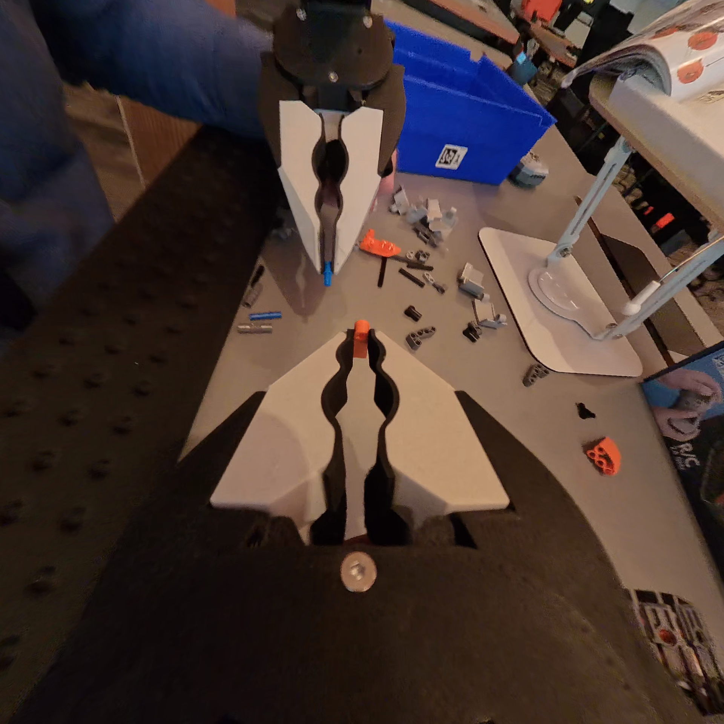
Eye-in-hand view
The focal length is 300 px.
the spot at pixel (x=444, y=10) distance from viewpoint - 1.336 m.
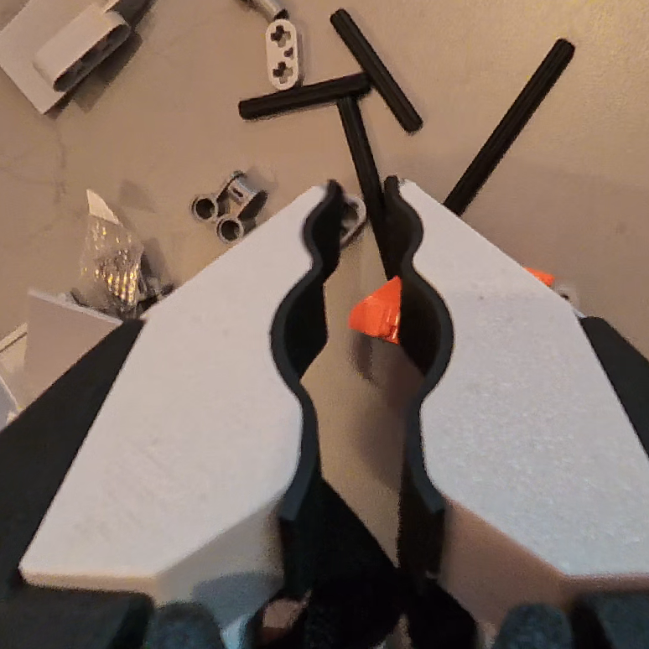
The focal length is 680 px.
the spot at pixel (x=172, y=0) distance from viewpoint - 0.158 m.
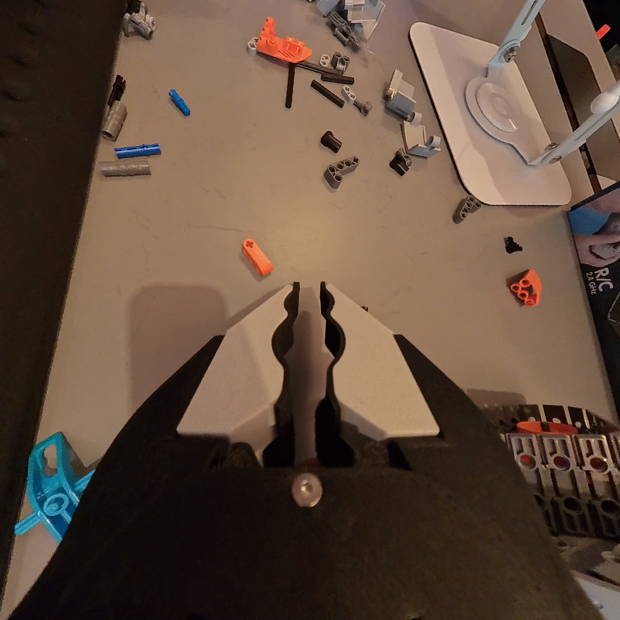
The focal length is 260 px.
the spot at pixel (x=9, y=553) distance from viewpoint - 0.104 m.
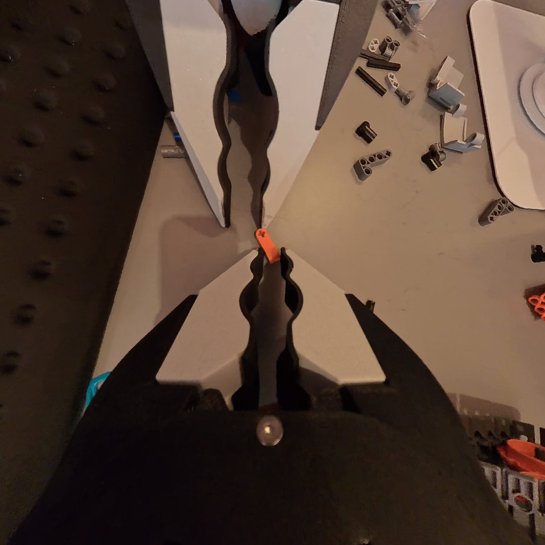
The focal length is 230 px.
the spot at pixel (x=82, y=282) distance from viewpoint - 0.118 m.
